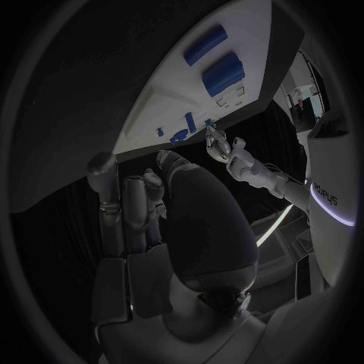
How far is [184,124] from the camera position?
0.285 metres

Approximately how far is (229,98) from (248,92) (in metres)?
0.110

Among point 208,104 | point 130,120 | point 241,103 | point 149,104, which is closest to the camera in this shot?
point 149,104

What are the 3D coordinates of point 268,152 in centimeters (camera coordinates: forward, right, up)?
(116.7, 135.9, 34.0)

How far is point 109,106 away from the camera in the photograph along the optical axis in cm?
10.9

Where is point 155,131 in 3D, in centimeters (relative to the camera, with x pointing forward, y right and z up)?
(22.3, -5.3, 9.2)

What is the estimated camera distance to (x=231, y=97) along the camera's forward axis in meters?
0.185

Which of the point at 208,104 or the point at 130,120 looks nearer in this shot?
the point at 130,120

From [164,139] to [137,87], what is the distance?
247mm

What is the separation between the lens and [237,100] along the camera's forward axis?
0.245m

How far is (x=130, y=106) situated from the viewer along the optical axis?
0.134 m

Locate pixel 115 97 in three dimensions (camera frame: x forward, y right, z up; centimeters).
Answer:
(10.3, -8.5, 8.9)

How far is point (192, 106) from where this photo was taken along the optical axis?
186 millimetres

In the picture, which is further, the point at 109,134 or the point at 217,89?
the point at 109,134

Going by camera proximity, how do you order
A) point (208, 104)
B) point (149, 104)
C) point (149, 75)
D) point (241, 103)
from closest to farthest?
point (149, 75), point (149, 104), point (208, 104), point (241, 103)

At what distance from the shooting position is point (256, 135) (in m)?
1.119

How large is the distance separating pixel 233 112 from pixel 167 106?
37.3 centimetres

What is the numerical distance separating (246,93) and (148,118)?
0.925 ft

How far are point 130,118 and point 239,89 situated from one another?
21.5cm

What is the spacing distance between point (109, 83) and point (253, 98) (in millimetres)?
435

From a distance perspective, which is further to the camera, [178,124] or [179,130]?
[179,130]

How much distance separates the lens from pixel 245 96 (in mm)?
233

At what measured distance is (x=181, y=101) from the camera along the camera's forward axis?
0.517 feet
